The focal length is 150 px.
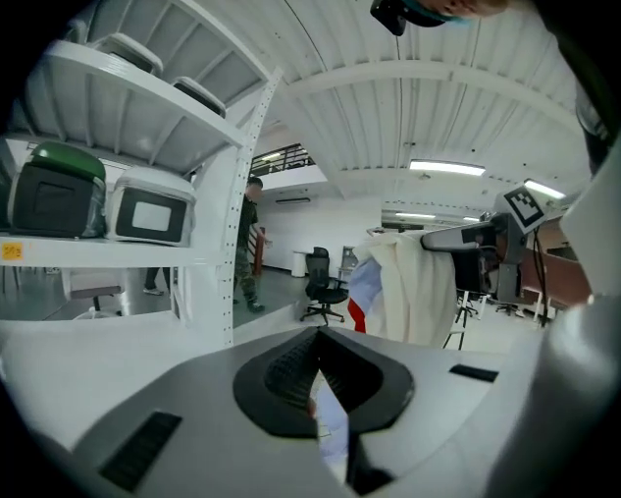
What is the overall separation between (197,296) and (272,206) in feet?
16.586

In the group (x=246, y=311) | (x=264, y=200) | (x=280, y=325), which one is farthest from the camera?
(x=264, y=200)

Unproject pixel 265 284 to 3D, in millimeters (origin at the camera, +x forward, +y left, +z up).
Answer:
(2962, 934, -728)

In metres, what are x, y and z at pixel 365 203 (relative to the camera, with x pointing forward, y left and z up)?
(4.015, -1.569, 1.306)

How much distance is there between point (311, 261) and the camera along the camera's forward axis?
2338 millimetres

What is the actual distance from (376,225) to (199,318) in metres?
4.140

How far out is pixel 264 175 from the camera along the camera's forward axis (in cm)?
403.3

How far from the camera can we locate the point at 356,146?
2211 millimetres

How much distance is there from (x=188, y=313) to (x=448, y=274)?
1.139 meters

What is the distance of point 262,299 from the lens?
2.095 meters

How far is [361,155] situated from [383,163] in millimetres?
491

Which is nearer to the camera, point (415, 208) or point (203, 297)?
point (203, 297)

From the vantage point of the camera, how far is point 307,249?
467.4 cm

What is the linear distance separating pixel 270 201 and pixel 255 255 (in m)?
2.524

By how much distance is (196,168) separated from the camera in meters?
0.651

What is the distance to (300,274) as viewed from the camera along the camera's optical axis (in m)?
4.317

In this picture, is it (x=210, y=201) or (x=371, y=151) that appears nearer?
(x=210, y=201)

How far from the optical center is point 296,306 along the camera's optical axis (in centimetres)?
216.9

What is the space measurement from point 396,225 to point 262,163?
17.670 feet

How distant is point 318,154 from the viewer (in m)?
2.249

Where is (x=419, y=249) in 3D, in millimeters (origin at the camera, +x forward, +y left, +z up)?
(181, -153, -1)

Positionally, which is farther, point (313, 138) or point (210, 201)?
point (313, 138)

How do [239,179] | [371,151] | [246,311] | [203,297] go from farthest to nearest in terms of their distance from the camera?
[371,151] > [246,311] > [203,297] > [239,179]
